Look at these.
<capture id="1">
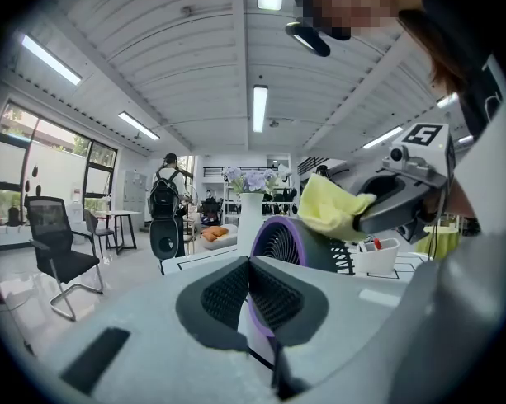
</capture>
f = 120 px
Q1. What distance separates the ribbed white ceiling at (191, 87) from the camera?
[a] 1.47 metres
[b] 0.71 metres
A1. [a]

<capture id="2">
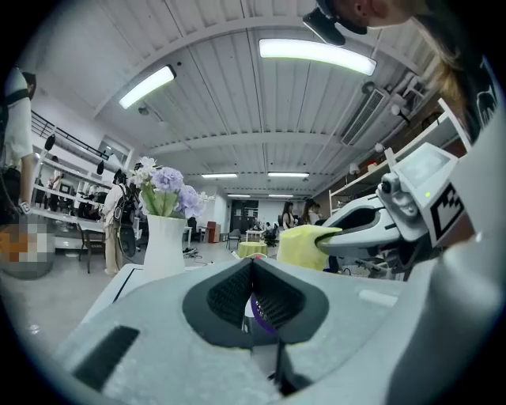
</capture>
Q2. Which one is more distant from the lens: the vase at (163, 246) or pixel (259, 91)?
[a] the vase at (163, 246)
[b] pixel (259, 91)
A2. [b]

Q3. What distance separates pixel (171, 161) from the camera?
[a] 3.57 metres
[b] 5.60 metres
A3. [a]

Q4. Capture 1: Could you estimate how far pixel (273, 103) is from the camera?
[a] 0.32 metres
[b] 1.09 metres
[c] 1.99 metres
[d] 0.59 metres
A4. [c]

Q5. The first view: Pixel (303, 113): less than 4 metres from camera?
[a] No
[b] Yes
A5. [b]

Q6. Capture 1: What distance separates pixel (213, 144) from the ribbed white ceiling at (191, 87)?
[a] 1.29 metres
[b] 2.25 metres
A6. [b]

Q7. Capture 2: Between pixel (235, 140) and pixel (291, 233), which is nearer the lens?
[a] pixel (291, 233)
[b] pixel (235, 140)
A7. [a]

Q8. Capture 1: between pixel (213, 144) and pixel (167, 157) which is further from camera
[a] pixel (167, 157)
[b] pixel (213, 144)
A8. [b]

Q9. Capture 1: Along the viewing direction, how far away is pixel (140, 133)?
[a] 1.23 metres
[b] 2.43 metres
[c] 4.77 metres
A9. [b]

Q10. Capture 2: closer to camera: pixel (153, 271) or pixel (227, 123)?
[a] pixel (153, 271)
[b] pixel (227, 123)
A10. [a]

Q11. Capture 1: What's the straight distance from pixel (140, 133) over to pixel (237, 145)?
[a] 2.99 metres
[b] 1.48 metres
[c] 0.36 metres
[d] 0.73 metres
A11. [a]

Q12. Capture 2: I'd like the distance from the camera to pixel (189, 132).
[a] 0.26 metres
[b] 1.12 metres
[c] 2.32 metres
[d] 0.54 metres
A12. [c]

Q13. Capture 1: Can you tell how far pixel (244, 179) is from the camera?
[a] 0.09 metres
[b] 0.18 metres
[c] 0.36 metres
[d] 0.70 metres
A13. [c]

